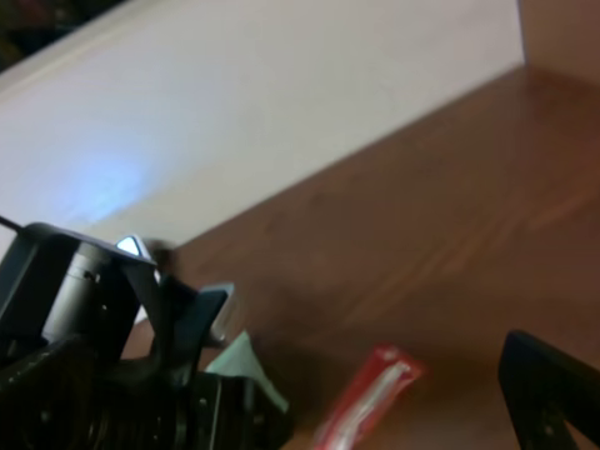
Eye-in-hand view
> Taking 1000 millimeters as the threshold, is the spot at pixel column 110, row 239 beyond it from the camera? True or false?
False.
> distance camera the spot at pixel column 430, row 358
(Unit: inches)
About 16.2 inches.
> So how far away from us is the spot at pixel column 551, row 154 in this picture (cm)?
About 54.5 centimeters.
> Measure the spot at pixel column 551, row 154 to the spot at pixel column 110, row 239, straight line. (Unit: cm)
About 70.9 centimeters.
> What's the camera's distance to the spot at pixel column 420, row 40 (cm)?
About 68.6 centimeters.
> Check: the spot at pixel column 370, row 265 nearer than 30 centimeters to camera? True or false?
False.
